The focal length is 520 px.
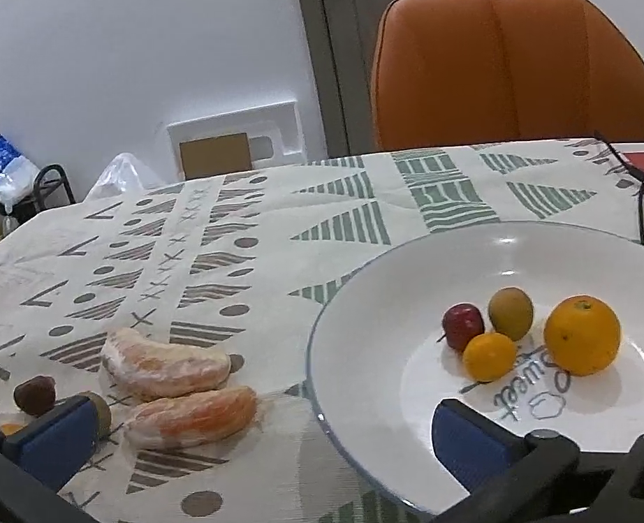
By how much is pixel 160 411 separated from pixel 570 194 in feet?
1.16

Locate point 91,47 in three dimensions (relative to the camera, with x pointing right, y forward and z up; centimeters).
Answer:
(-79.0, 159.1, 76.4)

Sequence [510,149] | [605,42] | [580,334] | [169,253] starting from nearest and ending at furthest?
[580,334]
[169,253]
[510,149]
[605,42]

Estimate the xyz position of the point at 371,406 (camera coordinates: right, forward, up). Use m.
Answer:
(0.022, 0.221, -0.063)

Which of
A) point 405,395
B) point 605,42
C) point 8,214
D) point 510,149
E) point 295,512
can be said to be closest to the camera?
point 295,512

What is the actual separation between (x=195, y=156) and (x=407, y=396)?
1.63 meters

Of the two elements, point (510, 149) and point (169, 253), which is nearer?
point (169, 253)

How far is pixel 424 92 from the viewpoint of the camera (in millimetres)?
696

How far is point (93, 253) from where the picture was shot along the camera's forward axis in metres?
0.45

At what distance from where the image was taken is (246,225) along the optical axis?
0.43 meters

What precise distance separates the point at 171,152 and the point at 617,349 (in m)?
1.73

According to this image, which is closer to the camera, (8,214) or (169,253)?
(169,253)

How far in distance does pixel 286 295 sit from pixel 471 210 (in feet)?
0.53

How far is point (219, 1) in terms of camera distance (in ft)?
4.99

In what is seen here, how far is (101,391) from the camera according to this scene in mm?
280

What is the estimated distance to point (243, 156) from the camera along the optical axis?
1732 mm

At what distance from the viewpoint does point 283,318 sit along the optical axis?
12.23 inches

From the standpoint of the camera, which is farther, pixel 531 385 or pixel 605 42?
pixel 605 42

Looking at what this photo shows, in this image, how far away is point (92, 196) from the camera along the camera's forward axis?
5.321 ft

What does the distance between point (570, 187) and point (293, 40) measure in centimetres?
138.1

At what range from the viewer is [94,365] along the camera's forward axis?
0.989ft

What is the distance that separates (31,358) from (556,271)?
0.34 metres

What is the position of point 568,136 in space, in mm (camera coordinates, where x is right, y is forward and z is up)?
(395, 746, 197)
